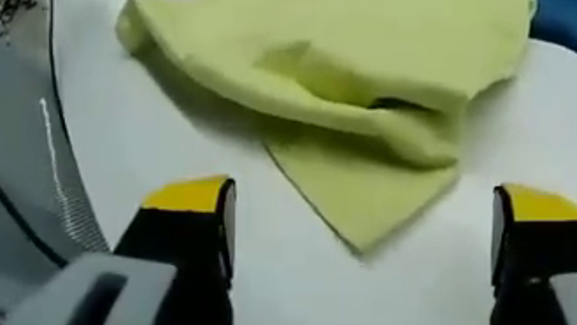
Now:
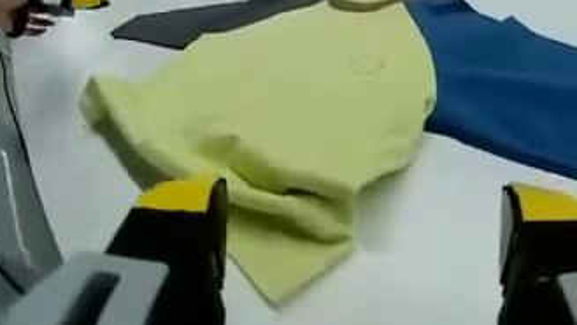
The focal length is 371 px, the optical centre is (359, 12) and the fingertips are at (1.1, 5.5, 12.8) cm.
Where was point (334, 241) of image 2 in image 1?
[435, 167]
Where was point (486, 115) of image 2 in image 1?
out of view
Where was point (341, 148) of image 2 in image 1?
[441, 51]
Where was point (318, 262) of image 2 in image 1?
[416, 195]
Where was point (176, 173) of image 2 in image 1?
[229, 90]
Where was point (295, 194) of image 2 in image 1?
[388, 106]
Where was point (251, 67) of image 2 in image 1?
out of view
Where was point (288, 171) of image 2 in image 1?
[378, 78]
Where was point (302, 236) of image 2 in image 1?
[396, 161]
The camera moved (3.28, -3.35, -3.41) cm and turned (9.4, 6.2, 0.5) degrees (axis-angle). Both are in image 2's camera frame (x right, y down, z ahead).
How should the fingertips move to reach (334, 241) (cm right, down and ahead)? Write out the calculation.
In image 1: (435, 167)
Lens distortion: too large to triangulate
Depth by eye ≈ 17.5 cm
Right of the camera ≈ -1.4 cm
Down from the camera ≈ 12.5 cm
Offset = (right, down, depth) - fingertips = (-1.4, 12.5, 17.5) - (1.1, 5.5, 12.8) = (-2.5, 7.0, 4.7) cm
Would closing now pinch that exact spot? no
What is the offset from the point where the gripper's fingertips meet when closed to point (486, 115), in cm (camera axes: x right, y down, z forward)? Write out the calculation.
In image 1: out of view, so can't triangulate
Depth by eye ≈ 23.6 cm
Right of the camera ≈ 8.7 cm
Down from the camera ≈ 7.0 cm
Offset = (right, down, depth) - fingertips = (8.7, 7.0, 23.6) - (1.1, 5.5, 12.8) = (7.6, 1.5, 10.8) cm
Would closing now pinch that exact spot? no
